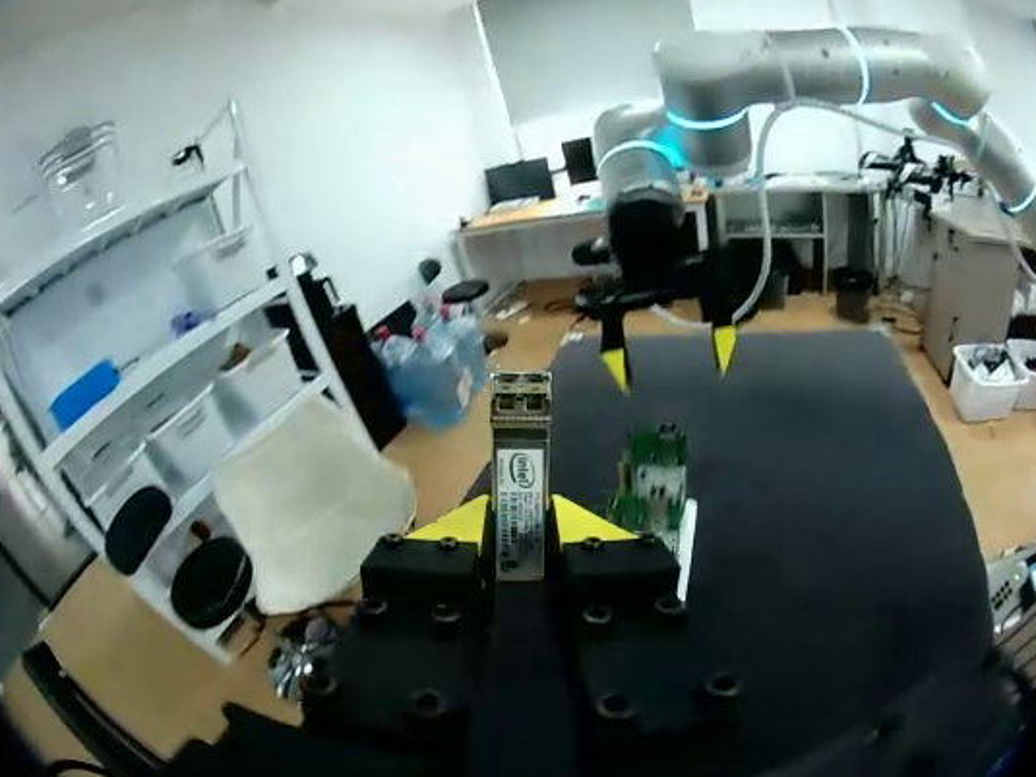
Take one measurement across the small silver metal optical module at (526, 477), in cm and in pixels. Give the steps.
Actual span: about 1.6 cm
Edges: (492, 477), (548, 477)
Span in the image = 548 - 492 = 56 px
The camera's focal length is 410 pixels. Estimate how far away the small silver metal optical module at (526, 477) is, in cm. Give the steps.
Distance = focal length * actual span / span in the image = 410 * 1.6 / 56 = 11.7 cm
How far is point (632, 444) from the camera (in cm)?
36.2
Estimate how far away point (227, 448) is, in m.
1.105
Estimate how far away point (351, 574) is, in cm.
86.7
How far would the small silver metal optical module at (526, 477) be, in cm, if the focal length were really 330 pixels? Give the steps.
Distance = focal length * actual span / span in the image = 330 * 1.6 / 56 = 9.4 cm
